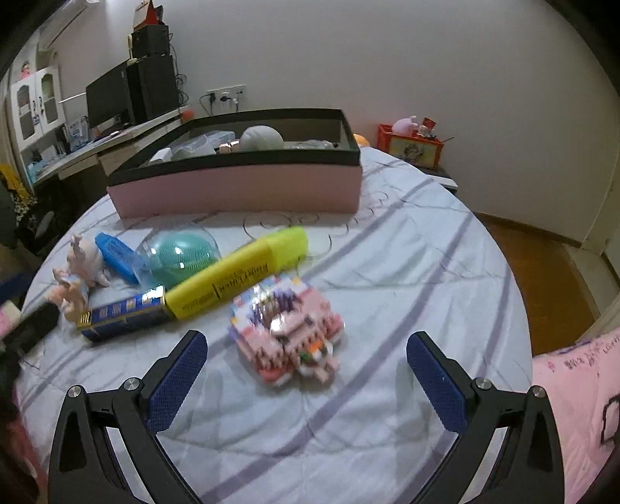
which farther the spot at column 308, row 197 or the long blue-and-gold rectangular box at column 124, row 312 ... The spot at column 308, row 197.
the bed at column 387, row 271 compared to the pink toy-brick building model at column 288, row 335, nearer ... The pink toy-brick building model.
closer to camera (the fat yellow highlighter marker at column 236, row 277 vs the spot at column 399, row 81) ... The fat yellow highlighter marker at column 236, row 277.
estimated 3D distance, the fat yellow highlighter marker at column 236, row 277 to the pink toy-brick building model at column 288, row 335 ... 0.06 metres.
camera depth of the striped white bedspread at column 407, row 271 ... 0.16 metres.
